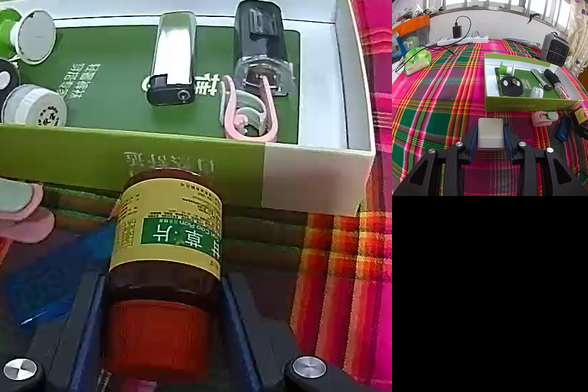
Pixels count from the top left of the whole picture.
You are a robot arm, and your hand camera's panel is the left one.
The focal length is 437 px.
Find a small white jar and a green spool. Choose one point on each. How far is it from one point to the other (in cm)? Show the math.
Small white jar: pixel (35, 106), depth ≈ 18.2 cm
Green spool: pixel (19, 37), depth ≈ 23.0 cm
Difference in the image plane ≈ 5.5 cm
Depth difference = 23.0 - 18.2 = 4.8 cm
Distance = √(difference in the image plane² + depth difference²) = √(5.5² + 4.8²) = 7.3 cm
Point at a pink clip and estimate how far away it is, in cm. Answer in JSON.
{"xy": [249, 116], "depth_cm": 17.4}
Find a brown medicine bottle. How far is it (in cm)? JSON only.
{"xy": [167, 250], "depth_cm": 10.8}
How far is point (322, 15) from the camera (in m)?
0.235
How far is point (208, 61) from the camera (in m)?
0.227
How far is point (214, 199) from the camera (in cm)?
12.4
